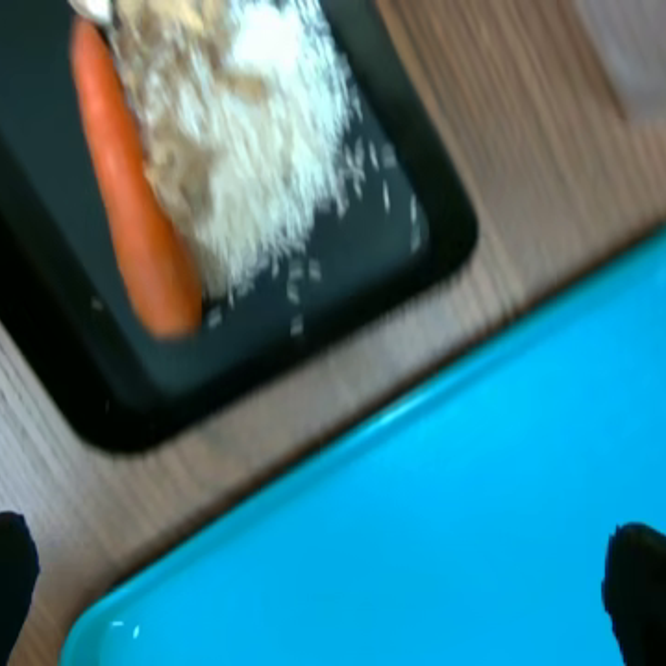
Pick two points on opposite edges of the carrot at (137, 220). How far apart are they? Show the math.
Real span ≈ 12.8 cm
Opposite edges: (72, 44), (181, 335)
Span in the image = √((181 − 72)² + (335 − 44)²) = 311 px
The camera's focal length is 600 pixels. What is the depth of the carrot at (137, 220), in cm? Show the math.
Depth = focal length × real span ÷ span in the image = 600 × 12.8 ÷ 311 = 24.7 cm
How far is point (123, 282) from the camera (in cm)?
27.4
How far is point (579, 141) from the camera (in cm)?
28.1
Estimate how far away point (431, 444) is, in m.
0.298
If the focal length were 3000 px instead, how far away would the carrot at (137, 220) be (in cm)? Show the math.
Depth = focal length × real span ÷ span in the image = 3000 × 12.8 ÷ 311 = 123.5 cm
